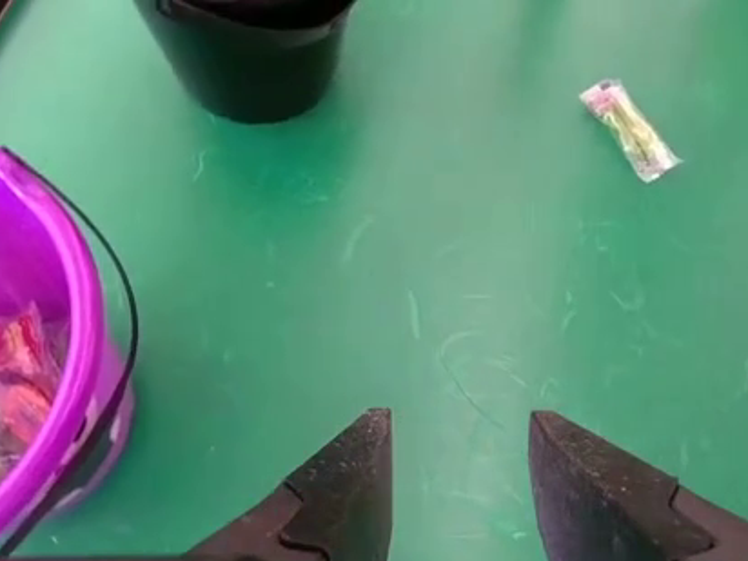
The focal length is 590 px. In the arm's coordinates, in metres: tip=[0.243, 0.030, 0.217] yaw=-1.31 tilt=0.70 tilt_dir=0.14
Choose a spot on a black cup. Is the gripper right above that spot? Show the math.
Black cup: at (253, 53)
Spot straight below the gripper: (390, 508)
Error right in the picture ≈ -0.080 m
Error up in the picture ≈ 0.226 m
Picture right, in the arm's axes = (cos(yaw), sin(yaw)) = (cos(-1.31), sin(-1.31)) = (0.258, -0.966)
Picture up, in the arm's axes = (-sin(yaw), cos(yaw)) = (0.966, 0.258)
Move = error right * picture right + error up * picture up = -0.080 * (0.258, -0.966) + 0.226 * (0.966, 0.258) = (0.198, 0.136) m
Target = tip + move = (0.243, 0.030) + (0.198, 0.136) = (0.441, 0.166) m
Distance to move = sqrt(0.198^2 + 0.136^2) = 0.240 m
Lined up (within 0.02 m)? 0.240 >= 0.02, so no
